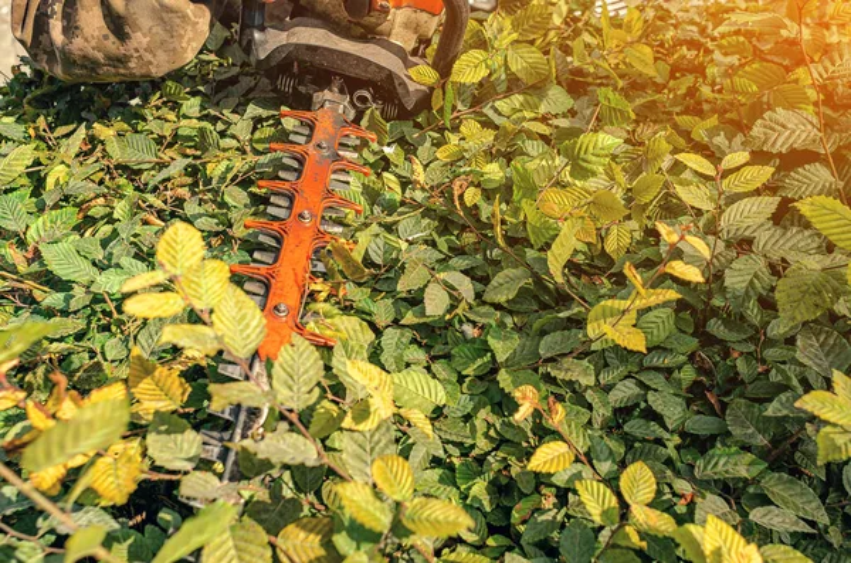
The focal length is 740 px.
Seen from the camera, the yellow leaf seen at 436,518 lies at a depth of 483 mm.
Of the hornbeam leaf seen at 78,434 and the stem seen at 819,102, the one in front from the camera's view is the hornbeam leaf.
